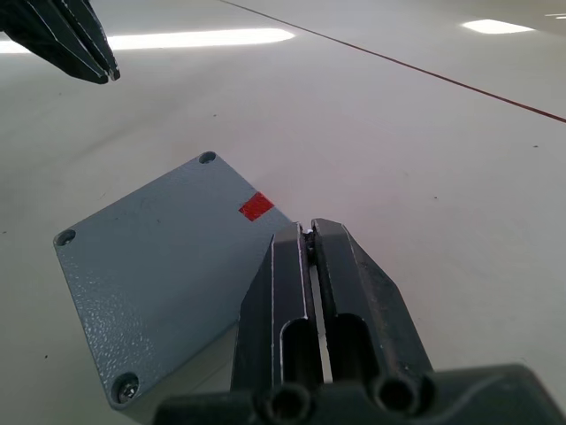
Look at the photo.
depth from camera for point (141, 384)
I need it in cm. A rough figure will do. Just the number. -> 8
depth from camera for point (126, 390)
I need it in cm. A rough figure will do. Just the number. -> 8
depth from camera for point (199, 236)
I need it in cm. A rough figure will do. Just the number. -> 11
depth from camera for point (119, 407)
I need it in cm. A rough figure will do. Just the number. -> 8
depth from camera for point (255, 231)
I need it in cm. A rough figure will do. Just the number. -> 11
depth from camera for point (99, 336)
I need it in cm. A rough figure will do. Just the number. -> 9
